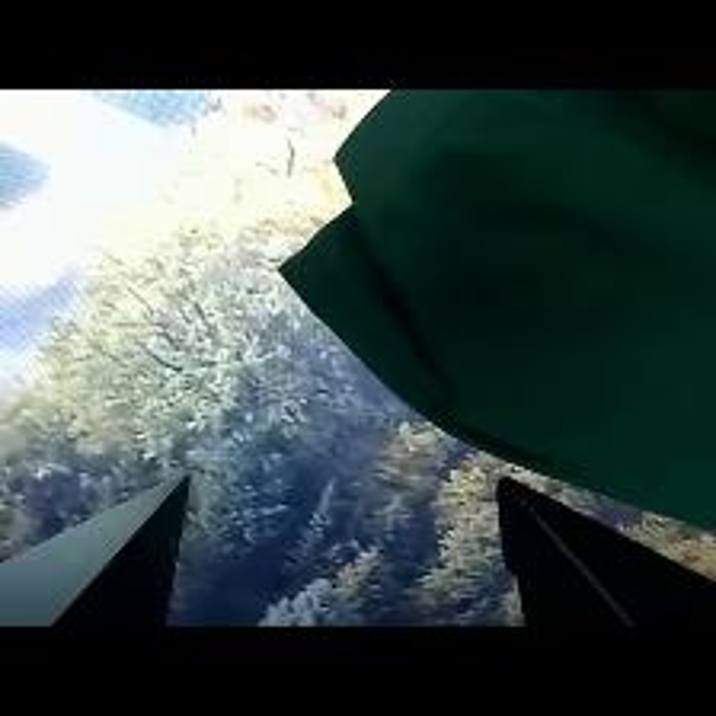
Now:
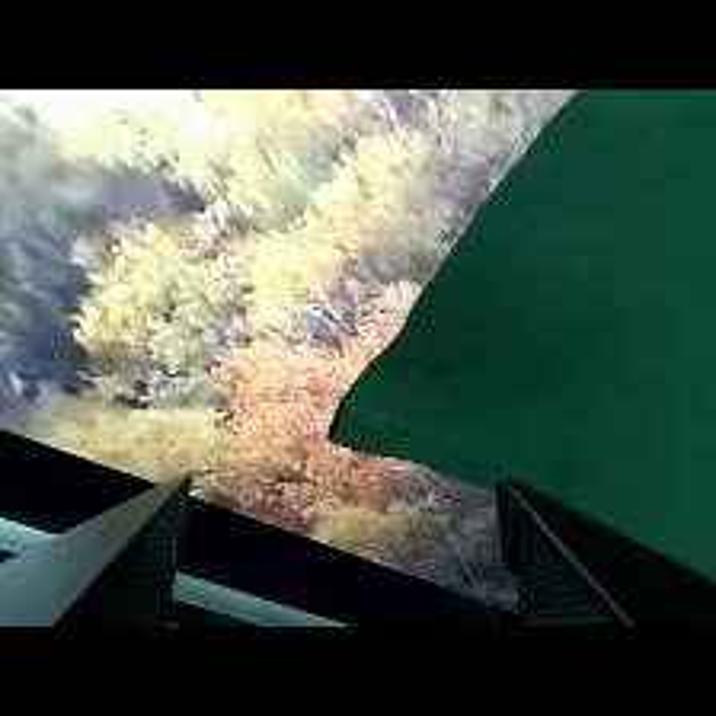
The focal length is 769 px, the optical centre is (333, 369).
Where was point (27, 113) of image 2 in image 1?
out of view
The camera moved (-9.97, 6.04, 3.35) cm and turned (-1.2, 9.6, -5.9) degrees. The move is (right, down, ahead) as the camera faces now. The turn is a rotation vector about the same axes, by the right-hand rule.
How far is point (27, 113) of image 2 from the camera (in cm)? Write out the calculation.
In image 1: out of view, so can't triangulate
Depth by eye: about 21.9 cm
